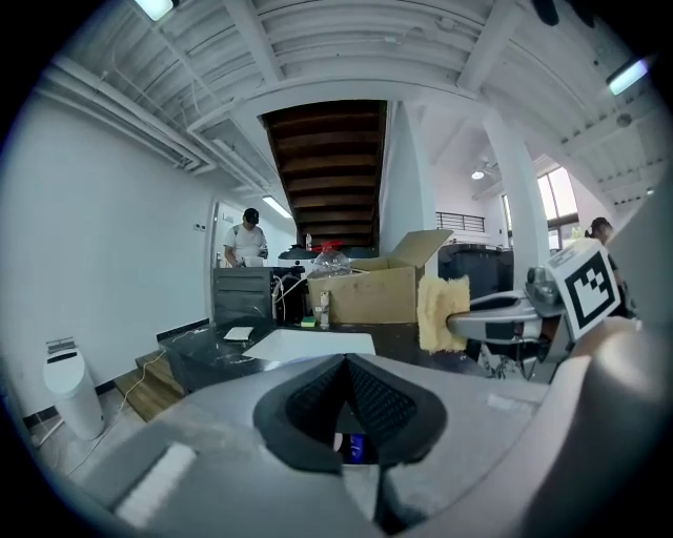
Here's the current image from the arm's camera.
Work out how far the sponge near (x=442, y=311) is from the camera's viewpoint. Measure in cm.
Somewhere near 16.4 cm.
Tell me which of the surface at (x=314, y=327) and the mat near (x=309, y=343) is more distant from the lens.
The surface at (x=314, y=327), I'd say.
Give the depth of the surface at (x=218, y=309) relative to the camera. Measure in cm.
It's about 101.2 cm away.
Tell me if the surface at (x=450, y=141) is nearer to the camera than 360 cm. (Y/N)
Y
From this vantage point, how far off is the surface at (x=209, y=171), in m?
Somewhere near 1.933 m.
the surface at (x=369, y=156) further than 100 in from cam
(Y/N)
N
